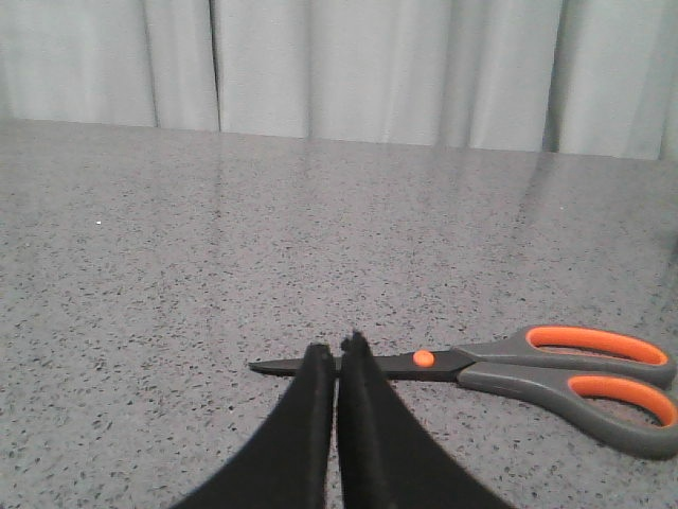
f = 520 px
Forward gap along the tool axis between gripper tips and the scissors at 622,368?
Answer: About 0.113 metres
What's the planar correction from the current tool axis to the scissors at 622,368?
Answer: Right by 0.136 metres / down by 0.076 metres
